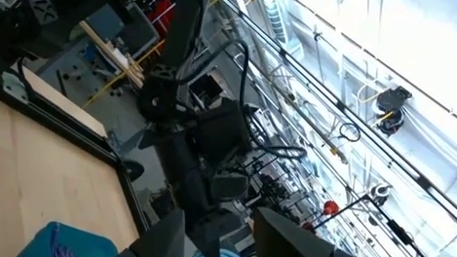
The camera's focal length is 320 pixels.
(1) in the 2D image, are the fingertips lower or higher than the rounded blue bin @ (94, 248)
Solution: higher
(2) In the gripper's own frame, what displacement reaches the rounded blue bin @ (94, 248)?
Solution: 5.6 in left, 8.1 in down, 10.7 in forward
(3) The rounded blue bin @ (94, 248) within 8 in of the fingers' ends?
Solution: no
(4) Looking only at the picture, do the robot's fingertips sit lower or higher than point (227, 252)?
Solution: higher
